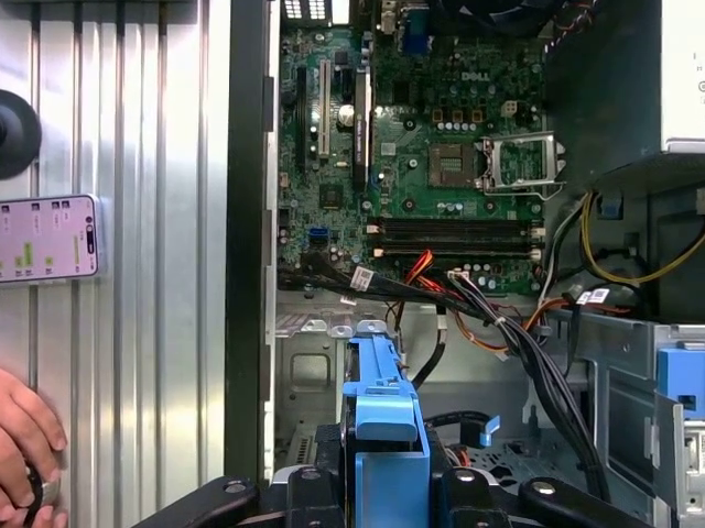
What's the camera's distance to the spot at pixel (295,490)? 10.3 centimetres
What is the distance between the camera and the spot at pixel (160,487)? 40.9 centimetres
Identify whichever of the spot at pixel (372,499) and the spot at pixel (260,438) lies farther from the camera. The spot at pixel (260,438)
For this image, determine the depth of the spot at pixel (52,23). 41.0 centimetres
